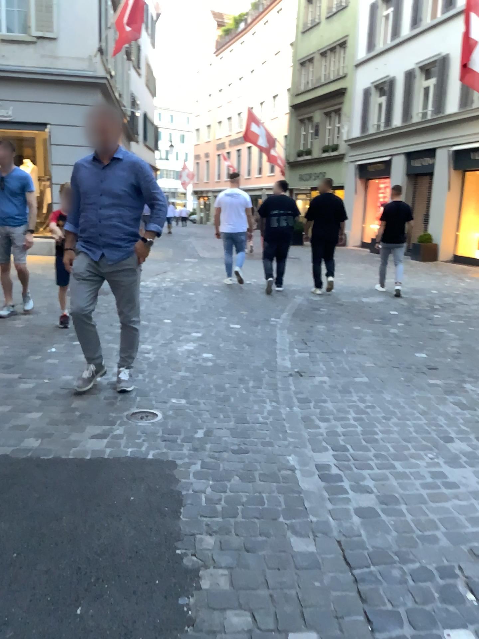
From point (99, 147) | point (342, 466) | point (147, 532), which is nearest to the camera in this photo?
point (147, 532)

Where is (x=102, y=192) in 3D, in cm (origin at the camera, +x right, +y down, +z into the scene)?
(-83, -73, 325)

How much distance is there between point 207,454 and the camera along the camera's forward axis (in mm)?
2732

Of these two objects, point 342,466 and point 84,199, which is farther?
point 84,199

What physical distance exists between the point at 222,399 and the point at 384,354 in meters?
1.92

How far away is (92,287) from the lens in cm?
344

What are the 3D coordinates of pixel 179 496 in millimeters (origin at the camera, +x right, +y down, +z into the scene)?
(-253, 793, 2307)

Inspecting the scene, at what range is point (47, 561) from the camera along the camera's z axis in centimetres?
184

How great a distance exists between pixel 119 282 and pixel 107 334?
159 cm

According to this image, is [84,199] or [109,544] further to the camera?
[84,199]

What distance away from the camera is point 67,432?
114 inches

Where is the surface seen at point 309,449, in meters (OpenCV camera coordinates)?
(0.38, 0.73, 2.87)

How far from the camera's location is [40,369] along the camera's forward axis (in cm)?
388

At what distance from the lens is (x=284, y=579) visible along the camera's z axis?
6.05 feet

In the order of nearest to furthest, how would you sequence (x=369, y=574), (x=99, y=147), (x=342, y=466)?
(x=369, y=574)
(x=342, y=466)
(x=99, y=147)

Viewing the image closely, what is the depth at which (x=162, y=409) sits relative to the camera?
3.30m

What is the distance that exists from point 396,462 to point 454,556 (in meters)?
0.75

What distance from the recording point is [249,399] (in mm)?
3592

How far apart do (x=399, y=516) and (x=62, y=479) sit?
1468mm

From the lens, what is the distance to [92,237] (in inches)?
130

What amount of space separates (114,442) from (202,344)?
212 cm

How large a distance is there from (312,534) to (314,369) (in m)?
2.29

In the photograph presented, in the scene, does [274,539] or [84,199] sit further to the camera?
[84,199]
